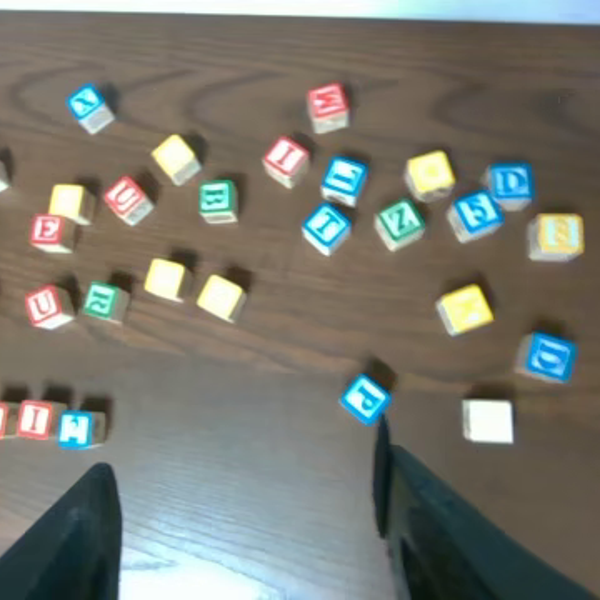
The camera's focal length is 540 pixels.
Would cropping away the left half of the photo leave the yellow cube near column 462, row 307 in it?
yes

During a left-to-right gripper sweep in the camera's view, is the green-printed cube near column 399, row 222 reached before or after the gripper's present spot?
after

